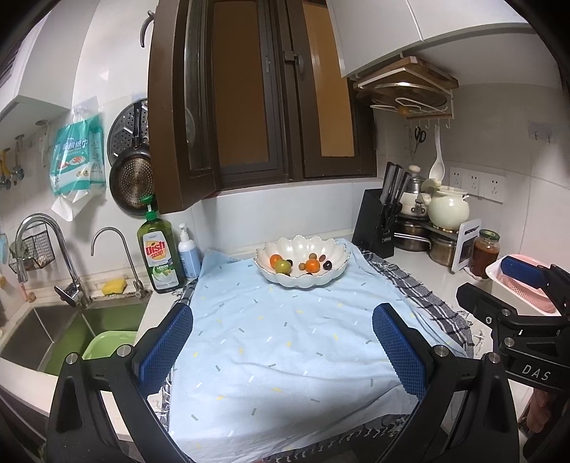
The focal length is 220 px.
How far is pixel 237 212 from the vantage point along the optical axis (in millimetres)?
700

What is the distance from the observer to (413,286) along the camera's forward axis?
1.712 ft

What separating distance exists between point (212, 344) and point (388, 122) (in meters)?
0.965

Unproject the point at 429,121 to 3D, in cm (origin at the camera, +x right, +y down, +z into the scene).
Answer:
(53.3, -43.7, 57.1)

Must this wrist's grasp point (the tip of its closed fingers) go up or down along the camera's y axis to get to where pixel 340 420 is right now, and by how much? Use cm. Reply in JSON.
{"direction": "down", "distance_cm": 22.2}

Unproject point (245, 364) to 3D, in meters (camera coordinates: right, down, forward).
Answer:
(-0.066, 0.220, 0.347)

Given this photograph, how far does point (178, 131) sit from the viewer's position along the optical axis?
355 millimetres

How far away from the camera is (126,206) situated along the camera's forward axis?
0.548 metres

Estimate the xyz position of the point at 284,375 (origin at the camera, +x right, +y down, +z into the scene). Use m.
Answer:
(0.003, 0.226, 0.322)

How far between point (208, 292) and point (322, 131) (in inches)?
27.65

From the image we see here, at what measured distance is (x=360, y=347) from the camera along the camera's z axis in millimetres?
359

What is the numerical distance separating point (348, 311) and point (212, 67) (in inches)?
37.49

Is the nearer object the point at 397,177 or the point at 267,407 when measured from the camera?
the point at 267,407

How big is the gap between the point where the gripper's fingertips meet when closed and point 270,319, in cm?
36.8

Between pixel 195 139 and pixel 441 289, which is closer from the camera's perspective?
pixel 441 289

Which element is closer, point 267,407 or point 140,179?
point 267,407

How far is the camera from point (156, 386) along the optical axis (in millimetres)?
62

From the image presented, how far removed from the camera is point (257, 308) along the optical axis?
1.666ft

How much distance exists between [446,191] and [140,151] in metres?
0.928

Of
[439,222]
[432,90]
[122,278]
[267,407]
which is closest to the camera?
[267,407]

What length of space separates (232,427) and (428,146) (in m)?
0.952

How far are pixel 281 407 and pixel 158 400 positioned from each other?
21.2cm

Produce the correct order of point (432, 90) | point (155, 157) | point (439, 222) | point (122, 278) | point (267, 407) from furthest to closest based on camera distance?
point (122, 278), point (439, 222), point (432, 90), point (155, 157), point (267, 407)

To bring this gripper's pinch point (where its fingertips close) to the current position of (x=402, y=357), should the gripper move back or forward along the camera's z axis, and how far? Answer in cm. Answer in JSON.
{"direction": "back", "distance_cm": 5.6}

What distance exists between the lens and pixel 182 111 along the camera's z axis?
36.6 centimetres

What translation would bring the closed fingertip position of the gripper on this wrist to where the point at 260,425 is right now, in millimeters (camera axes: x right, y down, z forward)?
(-31, 229, 101)

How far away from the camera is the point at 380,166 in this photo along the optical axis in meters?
0.843
